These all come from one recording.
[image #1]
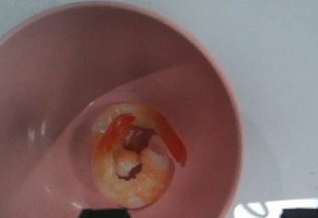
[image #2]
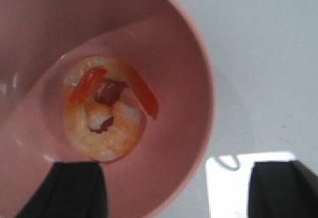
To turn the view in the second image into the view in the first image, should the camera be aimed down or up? Up.
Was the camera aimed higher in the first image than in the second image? Yes.
